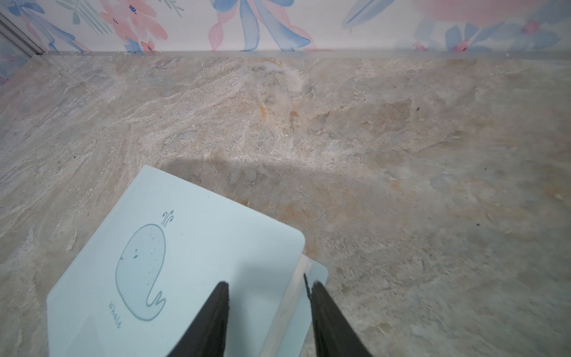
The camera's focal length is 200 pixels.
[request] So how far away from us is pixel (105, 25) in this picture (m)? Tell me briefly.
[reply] Along the camera's viewing axis, pixel (105, 25) is 0.417 metres out.
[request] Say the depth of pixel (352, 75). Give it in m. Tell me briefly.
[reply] Looking through the camera, pixel (352, 75) is about 0.277 metres away.
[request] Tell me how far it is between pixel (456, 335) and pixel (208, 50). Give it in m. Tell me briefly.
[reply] Pixel (456, 335) and pixel (208, 50) are 0.484 metres apart.
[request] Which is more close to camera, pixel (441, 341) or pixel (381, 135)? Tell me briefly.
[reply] In the depth comparison of pixel (441, 341) and pixel (381, 135), the closer one is pixel (441, 341).
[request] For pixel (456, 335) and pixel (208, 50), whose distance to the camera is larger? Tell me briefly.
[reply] Depth comparison of pixel (456, 335) and pixel (208, 50): the farther is pixel (208, 50).
